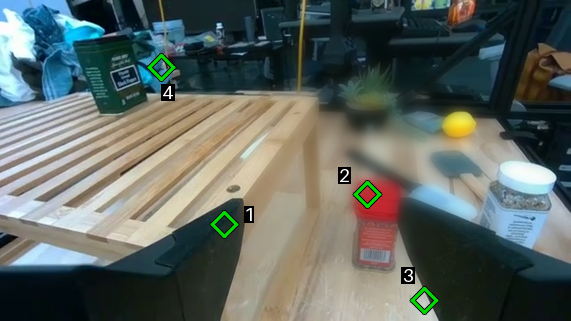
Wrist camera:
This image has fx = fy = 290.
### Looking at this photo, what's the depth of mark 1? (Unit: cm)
Approx. 8.4 cm

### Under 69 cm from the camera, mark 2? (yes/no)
Yes

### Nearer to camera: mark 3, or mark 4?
Mark 3

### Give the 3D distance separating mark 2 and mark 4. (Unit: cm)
Approx. 150.9 cm

